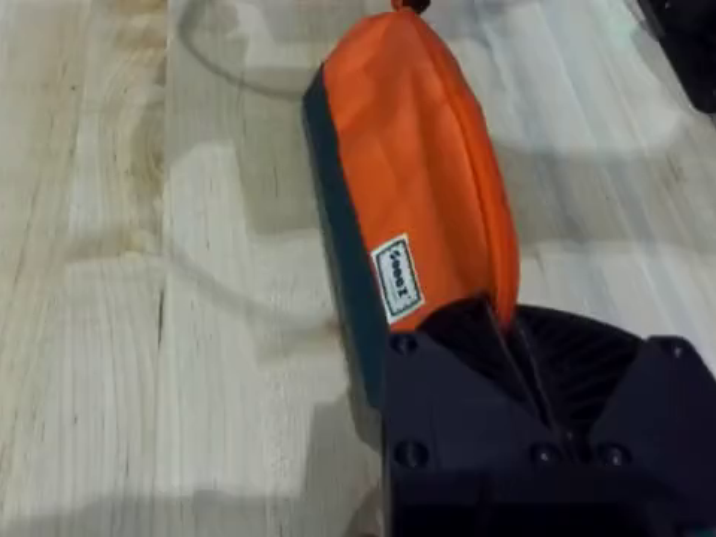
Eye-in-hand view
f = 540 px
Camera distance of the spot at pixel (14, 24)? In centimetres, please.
34cm.
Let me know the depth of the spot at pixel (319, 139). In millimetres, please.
313mm.
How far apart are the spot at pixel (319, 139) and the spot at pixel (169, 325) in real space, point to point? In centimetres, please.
13cm.
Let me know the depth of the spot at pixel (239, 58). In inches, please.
14in.
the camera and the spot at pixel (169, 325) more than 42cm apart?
No.
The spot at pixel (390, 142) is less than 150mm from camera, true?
No.
